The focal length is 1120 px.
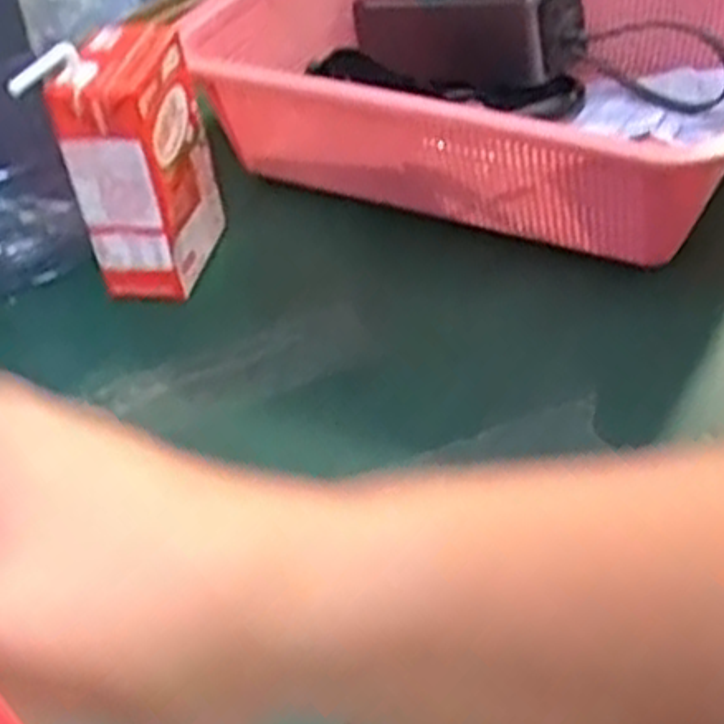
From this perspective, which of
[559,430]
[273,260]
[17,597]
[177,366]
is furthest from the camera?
[273,260]

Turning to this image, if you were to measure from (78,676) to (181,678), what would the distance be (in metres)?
0.017

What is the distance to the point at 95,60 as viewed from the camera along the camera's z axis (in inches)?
19.75

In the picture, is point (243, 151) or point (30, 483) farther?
point (243, 151)

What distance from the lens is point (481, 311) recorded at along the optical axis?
1.656 ft

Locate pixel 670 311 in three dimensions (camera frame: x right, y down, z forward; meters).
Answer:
(0.139, -0.023, 0.500)

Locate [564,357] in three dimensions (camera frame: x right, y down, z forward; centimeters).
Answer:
(8.7, -0.2, 47.7)

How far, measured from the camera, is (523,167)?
50.0 centimetres

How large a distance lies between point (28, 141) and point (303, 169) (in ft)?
0.438

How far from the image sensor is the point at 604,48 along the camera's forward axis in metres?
0.651

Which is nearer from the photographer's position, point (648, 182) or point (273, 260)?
point (648, 182)

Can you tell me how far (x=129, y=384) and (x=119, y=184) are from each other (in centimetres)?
8.8

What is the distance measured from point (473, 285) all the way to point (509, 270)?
2.0cm

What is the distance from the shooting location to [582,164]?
18.76 inches

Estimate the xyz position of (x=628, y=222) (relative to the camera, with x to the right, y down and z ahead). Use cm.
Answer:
(11.9, -6.2, 49.7)

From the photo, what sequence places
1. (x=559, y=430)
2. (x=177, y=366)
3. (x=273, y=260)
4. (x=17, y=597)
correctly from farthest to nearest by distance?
(x=273, y=260)
(x=177, y=366)
(x=559, y=430)
(x=17, y=597)

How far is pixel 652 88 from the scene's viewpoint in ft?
1.986

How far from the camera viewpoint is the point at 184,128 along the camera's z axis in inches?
20.80

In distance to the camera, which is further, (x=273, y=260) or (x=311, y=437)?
(x=273, y=260)

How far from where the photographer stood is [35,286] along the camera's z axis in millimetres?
558

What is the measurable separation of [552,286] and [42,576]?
0.350 m

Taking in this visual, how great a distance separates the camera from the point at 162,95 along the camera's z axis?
0.502m

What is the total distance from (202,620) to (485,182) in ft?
1.169
